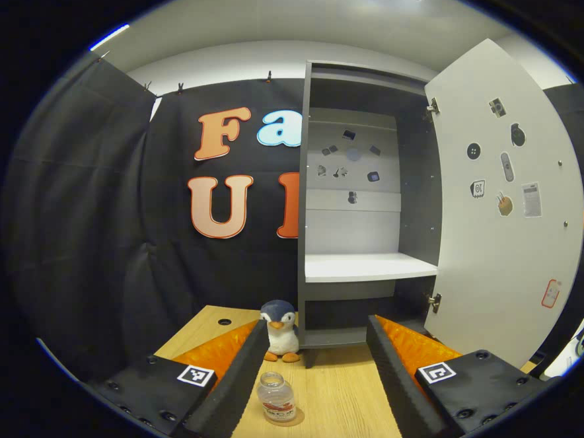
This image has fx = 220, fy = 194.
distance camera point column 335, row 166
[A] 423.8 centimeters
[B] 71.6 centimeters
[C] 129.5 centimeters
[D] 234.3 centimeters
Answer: [B] 71.6 centimeters
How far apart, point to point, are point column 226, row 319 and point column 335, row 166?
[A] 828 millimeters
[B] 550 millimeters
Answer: [A] 828 millimeters
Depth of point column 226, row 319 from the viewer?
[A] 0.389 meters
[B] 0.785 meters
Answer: [B] 0.785 meters
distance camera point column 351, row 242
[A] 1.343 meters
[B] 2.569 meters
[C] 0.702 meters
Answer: [C] 0.702 meters
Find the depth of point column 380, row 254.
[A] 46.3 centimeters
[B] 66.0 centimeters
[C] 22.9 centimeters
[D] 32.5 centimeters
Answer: [B] 66.0 centimeters
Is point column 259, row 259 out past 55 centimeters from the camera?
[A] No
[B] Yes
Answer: [B] Yes
